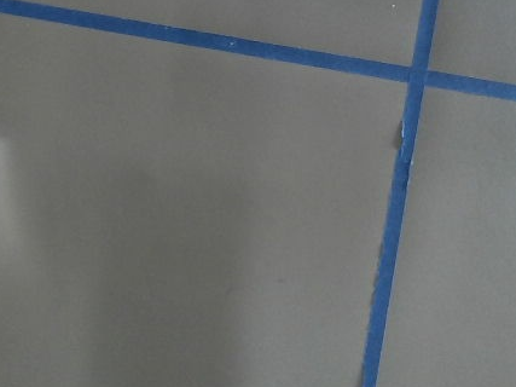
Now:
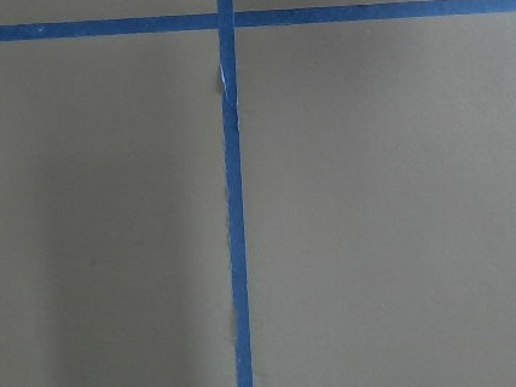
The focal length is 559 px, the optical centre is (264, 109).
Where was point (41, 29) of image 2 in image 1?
[232, 43]
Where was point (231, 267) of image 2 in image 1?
[368, 328]
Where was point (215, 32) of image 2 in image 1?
[405, 85]
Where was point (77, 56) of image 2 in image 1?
[262, 77]
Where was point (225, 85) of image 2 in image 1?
[403, 141]
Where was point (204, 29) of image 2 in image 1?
[394, 80]
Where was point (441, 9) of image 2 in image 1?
out of view
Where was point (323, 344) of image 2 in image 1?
out of view
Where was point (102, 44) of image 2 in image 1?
[289, 71]
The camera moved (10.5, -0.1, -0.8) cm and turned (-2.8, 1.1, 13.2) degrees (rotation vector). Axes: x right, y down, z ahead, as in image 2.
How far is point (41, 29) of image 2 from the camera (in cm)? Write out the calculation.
In image 1: (232, 43)
Lens distortion: small
Without the rotation = (232, 43) rotated by (2.8, -1.1, -13.2) degrees = (204, 26)
Disparity in x = 204 − 41 = 163 px
Pixels from centre = 204 − 264 = -60 px
Depth = (focal length × move right − pixels from centre × move ahead) / disparity = (559 × 10.5 − (-60) × (-0.8)) / 163 = (5869.5 − 48) / 163 = 5821.5 / 163 = 35.7 cm
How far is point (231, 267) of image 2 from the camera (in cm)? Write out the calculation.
In image 1: (368, 328)
Lens distortion: small
Without the rotation = (368, 328) rotated by (2.8, -1.1, -13.2) degrees = (399, 269)
Disparity in x = 399 − 231 = 168 px
Pixels from centre = 399 − 264 = 135 px
Depth = (focal length × move right − pixels from centre × move ahead) / disparity = (559 × 10.5 − 135 × (-0.8)) / 168 = (5869.5 − (-108)) / 168 = 5977.5 / 168 = 35.6 cm
